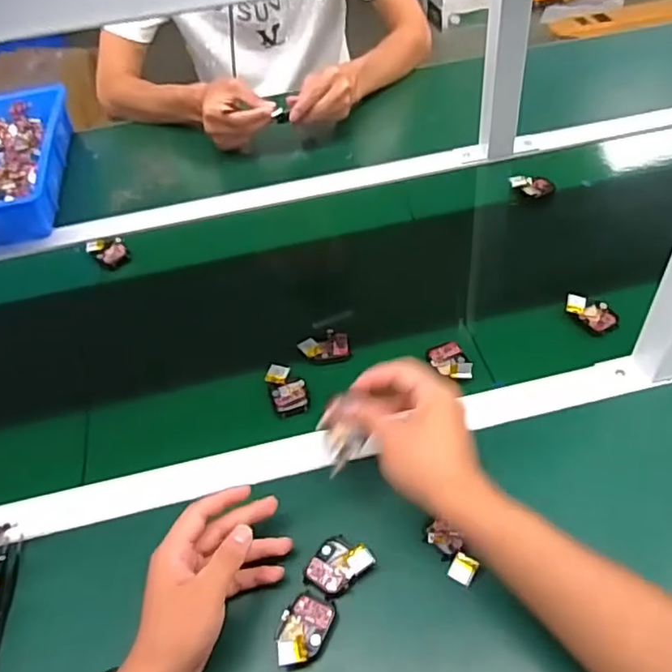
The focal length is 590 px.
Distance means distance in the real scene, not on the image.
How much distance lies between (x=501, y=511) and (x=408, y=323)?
3.322 ft

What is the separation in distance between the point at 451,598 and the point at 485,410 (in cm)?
18.5

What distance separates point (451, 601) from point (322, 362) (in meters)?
0.278

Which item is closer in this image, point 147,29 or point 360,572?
point 360,572

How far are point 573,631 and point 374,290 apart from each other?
1.029 meters

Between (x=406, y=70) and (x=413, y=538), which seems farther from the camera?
(x=406, y=70)

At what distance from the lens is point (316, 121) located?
91.7 centimetres

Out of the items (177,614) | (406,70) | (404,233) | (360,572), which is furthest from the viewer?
(404,233)

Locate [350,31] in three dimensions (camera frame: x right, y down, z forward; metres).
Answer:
(0.032, -0.564, 1.175)

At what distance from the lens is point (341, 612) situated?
0.440 metres

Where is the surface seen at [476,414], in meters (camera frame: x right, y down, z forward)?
(0.134, 0.076, 0.551)

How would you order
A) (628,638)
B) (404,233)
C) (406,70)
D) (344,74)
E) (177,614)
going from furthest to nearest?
(404,233) > (406,70) > (344,74) > (177,614) > (628,638)

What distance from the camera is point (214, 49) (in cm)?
108.1

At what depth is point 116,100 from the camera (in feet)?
3.299

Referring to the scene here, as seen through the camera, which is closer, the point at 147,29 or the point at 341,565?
the point at 341,565

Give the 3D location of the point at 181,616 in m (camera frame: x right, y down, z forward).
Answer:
(-0.103, 0.188, 0.385)

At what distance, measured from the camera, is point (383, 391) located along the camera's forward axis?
1.504 feet

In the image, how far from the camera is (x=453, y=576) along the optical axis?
0.444m

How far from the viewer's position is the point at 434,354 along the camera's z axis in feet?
1.980

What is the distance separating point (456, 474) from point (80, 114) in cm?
212.3

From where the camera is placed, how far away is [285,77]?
115.0 centimetres

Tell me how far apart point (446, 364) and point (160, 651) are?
361mm

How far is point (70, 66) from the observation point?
2.185m
